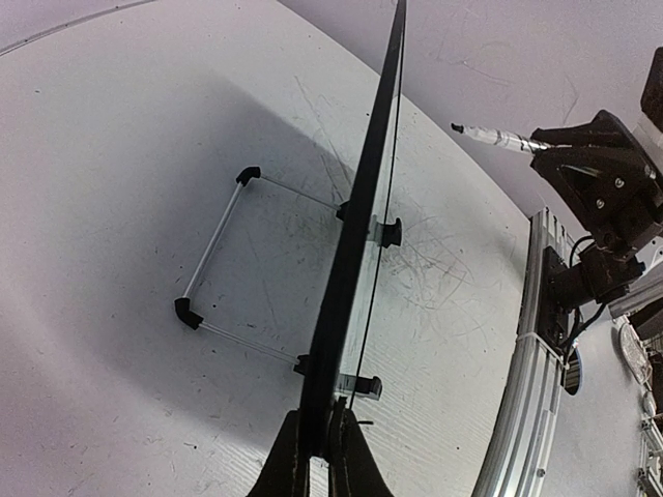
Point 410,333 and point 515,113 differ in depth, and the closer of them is point 410,333.
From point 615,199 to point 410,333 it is 9 inches.
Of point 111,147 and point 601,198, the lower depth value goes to point 601,198.
